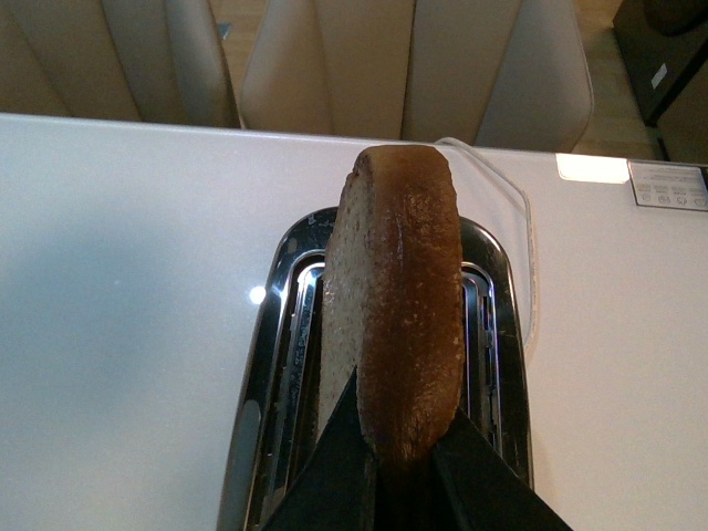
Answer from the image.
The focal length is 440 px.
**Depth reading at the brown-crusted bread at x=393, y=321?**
73 millimetres

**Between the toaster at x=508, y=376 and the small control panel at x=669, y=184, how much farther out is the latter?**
301 millimetres

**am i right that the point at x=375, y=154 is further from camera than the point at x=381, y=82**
Nope

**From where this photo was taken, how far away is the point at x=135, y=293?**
477 millimetres

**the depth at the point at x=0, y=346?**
448 millimetres

